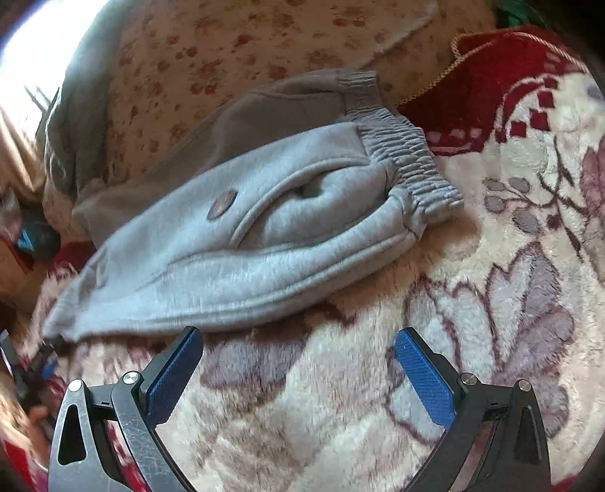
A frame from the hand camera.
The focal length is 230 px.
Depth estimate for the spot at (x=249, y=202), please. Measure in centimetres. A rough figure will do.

Roughly 15 centimetres.

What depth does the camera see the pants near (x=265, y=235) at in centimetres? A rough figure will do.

About 15 centimetres from the camera.

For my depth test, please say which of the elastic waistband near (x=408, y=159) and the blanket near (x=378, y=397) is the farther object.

Looks like the elastic waistband.

